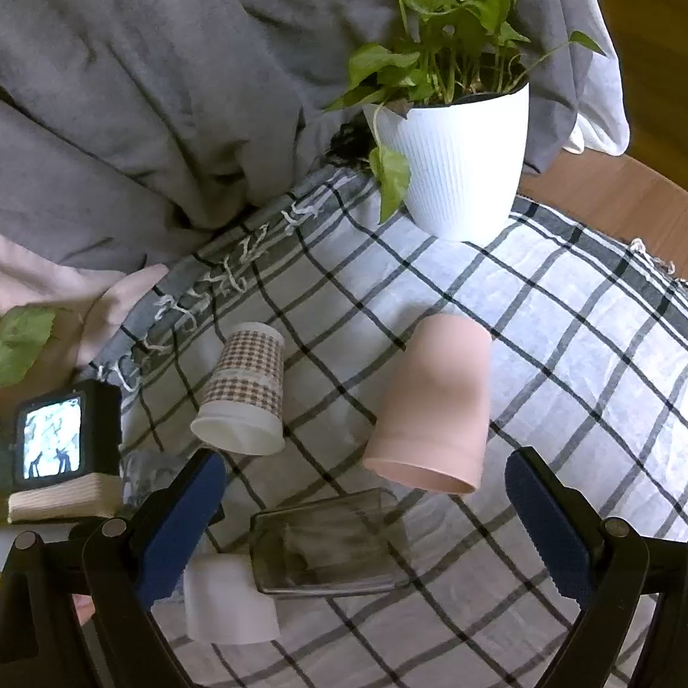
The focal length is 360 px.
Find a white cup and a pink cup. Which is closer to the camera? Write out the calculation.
White cup: pixel (229, 598), depth ≈ 18.1 cm
Pink cup: pixel (432, 404), depth ≈ 20.2 cm
Compare the depths: 18.1 < 20.2
Closer: white cup
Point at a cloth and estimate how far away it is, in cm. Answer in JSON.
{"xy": [564, 357], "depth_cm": 25.2}
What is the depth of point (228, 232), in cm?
36.8
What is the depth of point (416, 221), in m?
0.347
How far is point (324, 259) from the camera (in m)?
0.365
